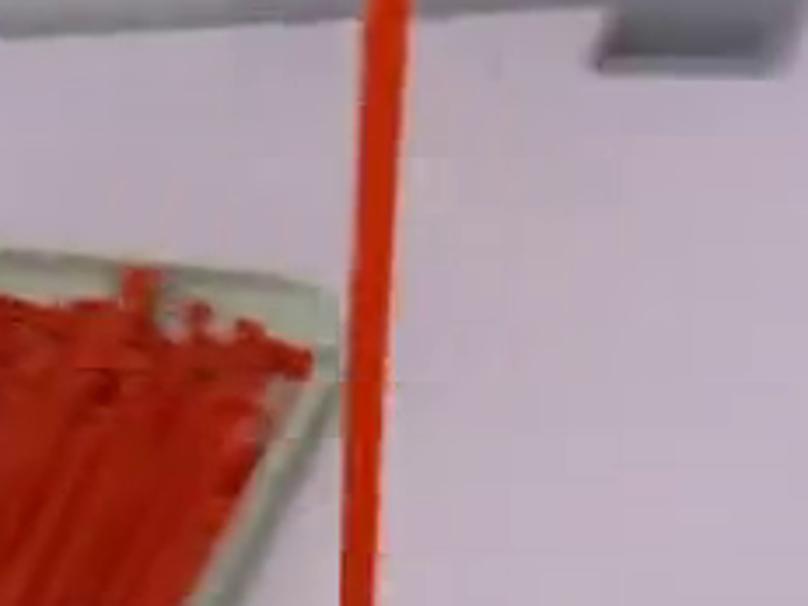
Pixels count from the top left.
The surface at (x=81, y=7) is 0.0 centimetres above the table.
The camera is 28.8 centimetres above the table.
